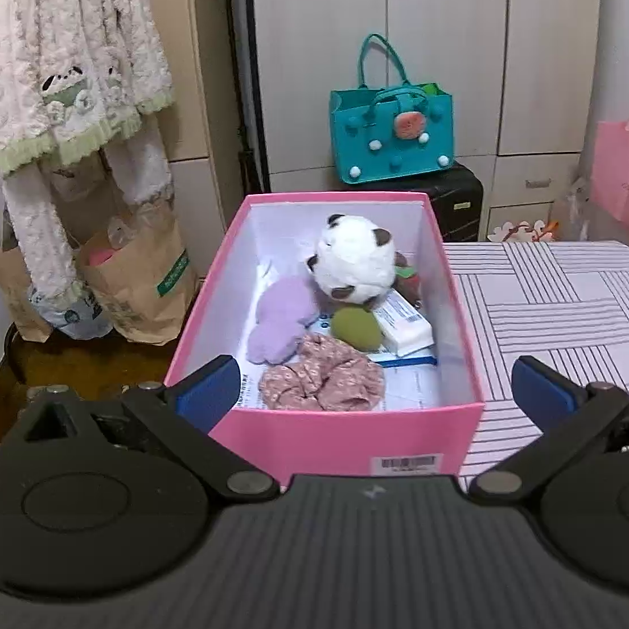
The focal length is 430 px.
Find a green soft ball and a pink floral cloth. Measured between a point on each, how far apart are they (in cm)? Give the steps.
Green soft ball: pixel (356, 329), depth ≈ 39.2 cm
Pink floral cloth: pixel (322, 382), depth ≈ 34.5 cm
Offset across the image ≈ 4.7 cm
Depth offset = 39.2 - 34.5 = 4.7 cm
Distance = sqrt(offset across the image^2 + depth offset^2) = sqrt(4.7^2 + 4.7^2) = 6.6 cm
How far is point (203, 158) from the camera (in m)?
1.206
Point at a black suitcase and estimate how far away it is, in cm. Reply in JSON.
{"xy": [459, 200], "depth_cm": 107.2}
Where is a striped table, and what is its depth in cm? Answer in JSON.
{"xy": [595, 319], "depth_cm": 45.7}
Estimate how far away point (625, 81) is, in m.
1.045
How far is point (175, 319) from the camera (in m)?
1.102
